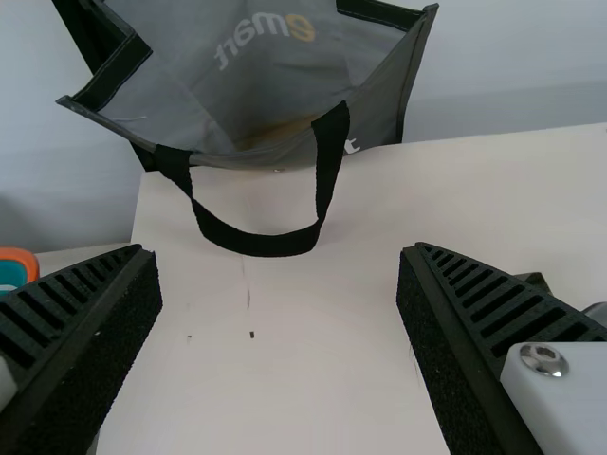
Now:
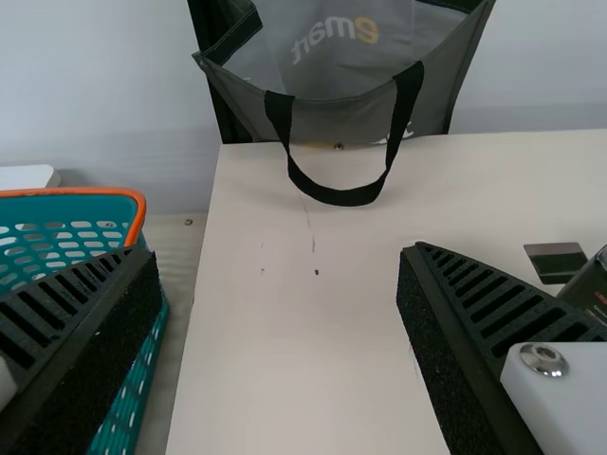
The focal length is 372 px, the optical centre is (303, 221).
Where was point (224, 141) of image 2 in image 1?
[145, 168]
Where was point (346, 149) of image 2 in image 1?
[287, 170]
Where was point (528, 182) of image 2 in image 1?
[489, 199]
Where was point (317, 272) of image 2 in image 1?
[252, 334]
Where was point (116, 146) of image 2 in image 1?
[34, 166]
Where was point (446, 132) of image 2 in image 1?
[399, 139]
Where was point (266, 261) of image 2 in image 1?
[194, 324]
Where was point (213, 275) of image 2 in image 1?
hidden
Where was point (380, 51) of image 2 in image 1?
[320, 50]
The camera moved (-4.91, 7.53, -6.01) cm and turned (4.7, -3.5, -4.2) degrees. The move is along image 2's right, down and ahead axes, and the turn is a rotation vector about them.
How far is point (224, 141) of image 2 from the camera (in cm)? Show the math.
Same point in image 1: (145, 168)
Lens distortion: small
With the camera's turn undone = (145, 168) rotated by (-4.7, 3.5, 4.2) degrees = (176, 189)
Disparity in x = 176 - 224 = -48 px
Pixels from centre = 176 - 303 = -127 px
Depth = (focal length · move right - pixels from centre · move ahead) / disparity = (372 · (-4.91) - (-127) · (-6.01)) / (-48) = (-1826.52 - 763.27) / (-48) = -2589.79 / (-48) = 54.0 cm
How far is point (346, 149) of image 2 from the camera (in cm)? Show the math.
Same point in image 1: (287, 170)
Lens distortion: small
With the camera's turn undone = (287, 170) rotated by (-4.7, 3.5, 4.2) degrees = (312, 201)
Disparity in y = 201 - 149 = 52 px
Pixels from centre = 201 - 221 = -20 px
Depth = (focal length · move down - pixels from centre · move ahead) / disparity = (372 · 7.53 - (-20) · (-6.01)) / 52 = (2801.16 - 120.2) / 52 = 2680.96 / 52 = 51.6 cm
